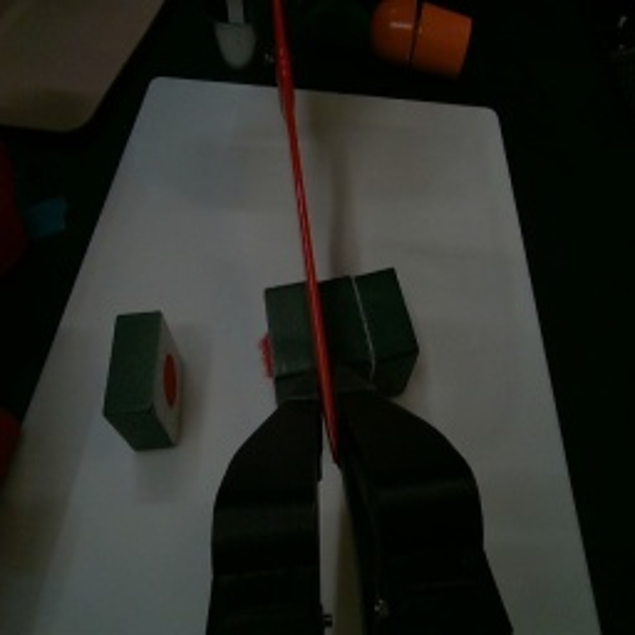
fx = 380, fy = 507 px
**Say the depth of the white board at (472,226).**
about 21.5 centimetres

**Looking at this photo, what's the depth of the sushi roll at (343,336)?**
about 15.2 centimetres

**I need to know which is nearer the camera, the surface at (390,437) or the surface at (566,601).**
the surface at (390,437)

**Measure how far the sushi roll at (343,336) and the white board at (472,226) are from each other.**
about 10.9 centimetres

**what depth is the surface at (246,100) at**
about 25.9 centimetres

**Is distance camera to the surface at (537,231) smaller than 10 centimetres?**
no

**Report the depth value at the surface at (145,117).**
about 25.3 centimetres

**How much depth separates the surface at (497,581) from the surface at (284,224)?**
about 7.0 centimetres

